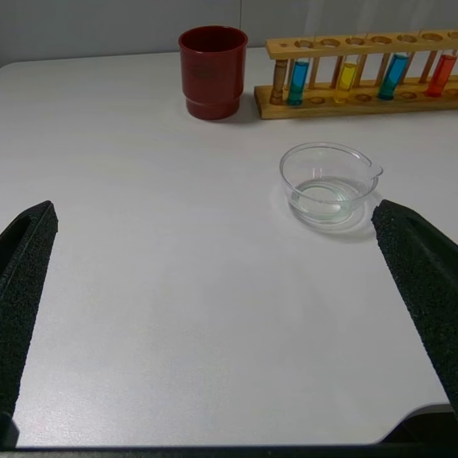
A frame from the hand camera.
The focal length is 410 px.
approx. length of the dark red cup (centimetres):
12
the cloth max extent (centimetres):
Not in view.
